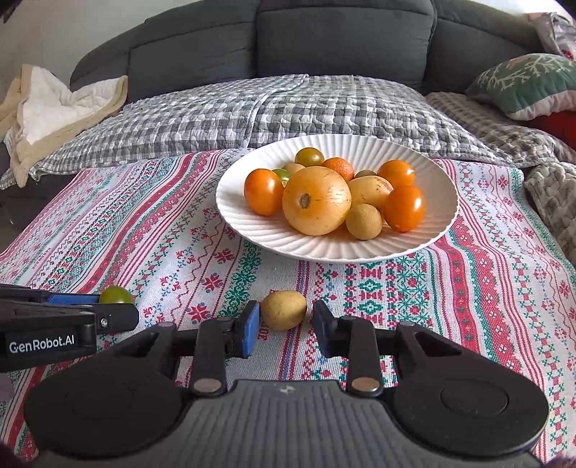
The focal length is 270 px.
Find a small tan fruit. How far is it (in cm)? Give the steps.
Pixel: (283, 310)
Edge pixels: (283, 290), (283, 331)
Size in pixels = 331 - 290 = 41 px
Real size: about 2.4 cm
Distance from the camera = focal length * real size / size in pixels = 270 * 2.4 / 41 = 15.8 cm
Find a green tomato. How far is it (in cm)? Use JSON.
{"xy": [116, 295], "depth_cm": 15.3}
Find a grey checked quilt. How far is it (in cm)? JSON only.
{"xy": [288, 108], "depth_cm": 37.0}
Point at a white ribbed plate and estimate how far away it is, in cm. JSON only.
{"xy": [428, 238], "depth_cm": 15.4}
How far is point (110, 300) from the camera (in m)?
0.148
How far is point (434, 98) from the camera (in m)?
0.593
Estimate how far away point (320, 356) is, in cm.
14.4
